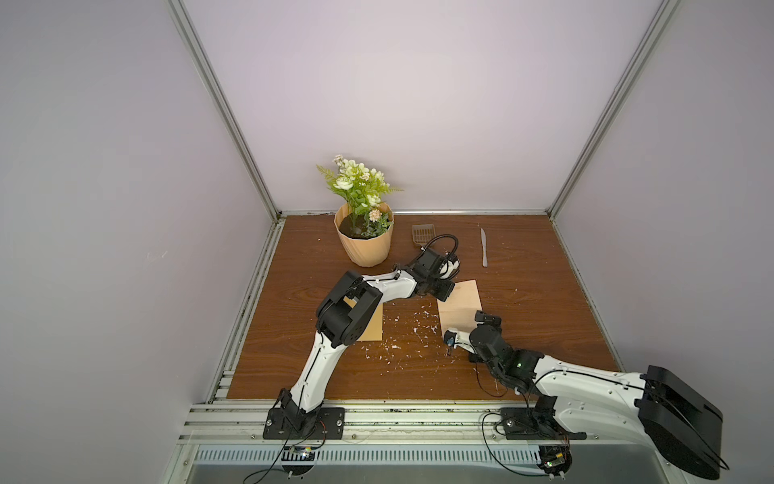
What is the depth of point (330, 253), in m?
1.11
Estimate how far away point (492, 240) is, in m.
1.14
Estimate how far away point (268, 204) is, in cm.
119.9
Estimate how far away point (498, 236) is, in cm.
115.4
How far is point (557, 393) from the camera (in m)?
0.56
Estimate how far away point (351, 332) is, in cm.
56.2
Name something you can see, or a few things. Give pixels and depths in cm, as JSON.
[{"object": "brown kraft envelope", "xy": [374, 328], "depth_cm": 91.0}, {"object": "beige ribbed flower pot", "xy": [363, 251], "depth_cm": 97.0}, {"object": "small brown slotted scoop", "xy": [423, 234], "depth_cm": 115.9}, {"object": "aluminium front rail frame", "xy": [367, 423], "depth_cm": 76.6}, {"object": "artificial green white plant", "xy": [363, 192], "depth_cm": 88.1}, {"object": "grey plastic knife", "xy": [484, 259], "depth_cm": 108.1}]
